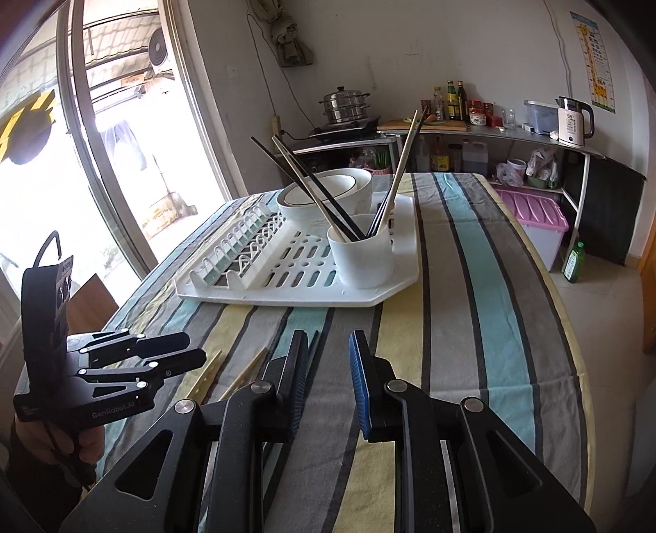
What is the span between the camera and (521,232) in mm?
297

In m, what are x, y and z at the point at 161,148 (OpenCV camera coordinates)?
(-2.060, -1.590, 2.373)

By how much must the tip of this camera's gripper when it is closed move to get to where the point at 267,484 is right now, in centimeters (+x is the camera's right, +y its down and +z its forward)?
(-4.7, 12.6, 1.3)

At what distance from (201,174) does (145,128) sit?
5.892 ft

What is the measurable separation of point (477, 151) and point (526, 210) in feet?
1.430

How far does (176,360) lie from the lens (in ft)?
0.530

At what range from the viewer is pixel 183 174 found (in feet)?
8.580

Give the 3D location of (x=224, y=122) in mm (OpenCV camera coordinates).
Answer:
(-517, -780, 1044)

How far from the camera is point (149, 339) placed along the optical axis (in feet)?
0.582

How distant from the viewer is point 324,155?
1.405 meters

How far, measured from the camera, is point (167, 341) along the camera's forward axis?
0.190 meters

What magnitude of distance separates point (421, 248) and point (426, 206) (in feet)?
0.445

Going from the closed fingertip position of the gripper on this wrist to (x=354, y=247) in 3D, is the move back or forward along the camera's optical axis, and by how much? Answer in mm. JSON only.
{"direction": "forward", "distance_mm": 116}

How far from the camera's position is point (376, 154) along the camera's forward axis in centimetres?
119.0

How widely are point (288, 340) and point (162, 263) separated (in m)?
0.447

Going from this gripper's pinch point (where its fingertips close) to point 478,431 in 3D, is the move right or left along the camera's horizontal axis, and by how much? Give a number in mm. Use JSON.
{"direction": "right", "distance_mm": 42}

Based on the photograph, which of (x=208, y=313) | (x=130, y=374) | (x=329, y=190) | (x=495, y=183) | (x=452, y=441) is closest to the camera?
(x=452, y=441)

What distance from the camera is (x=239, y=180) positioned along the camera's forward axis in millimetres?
1253

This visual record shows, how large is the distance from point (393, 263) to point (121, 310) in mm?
534

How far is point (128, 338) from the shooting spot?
168mm

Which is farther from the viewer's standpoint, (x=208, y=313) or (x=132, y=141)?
(x=132, y=141)

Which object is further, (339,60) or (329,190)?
(339,60)

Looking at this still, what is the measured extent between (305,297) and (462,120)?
4.799 feet

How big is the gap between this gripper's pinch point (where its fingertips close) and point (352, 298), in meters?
0.139

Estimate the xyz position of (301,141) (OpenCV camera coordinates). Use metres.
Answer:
(-0.160, -0.868, 1.477)

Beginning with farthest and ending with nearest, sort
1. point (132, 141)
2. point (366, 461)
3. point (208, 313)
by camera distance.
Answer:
point (132, 141) > point (208, 313) > point (366, 461)

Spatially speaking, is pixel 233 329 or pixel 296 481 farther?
pixel 233 329
